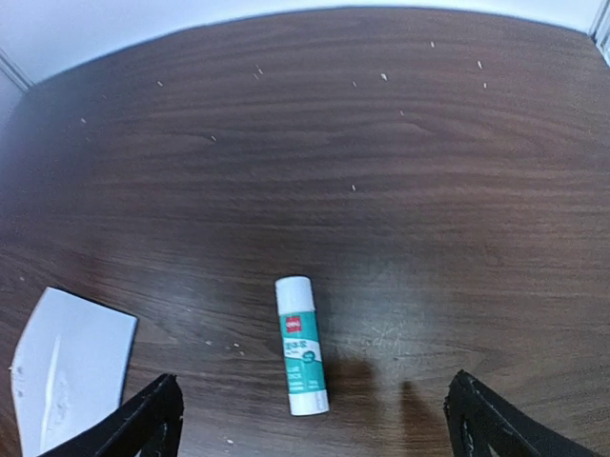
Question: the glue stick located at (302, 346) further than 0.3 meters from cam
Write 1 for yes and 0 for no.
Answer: 0

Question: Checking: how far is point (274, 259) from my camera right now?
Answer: 0.238 meters

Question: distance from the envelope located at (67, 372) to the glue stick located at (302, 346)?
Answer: 0.232 meters

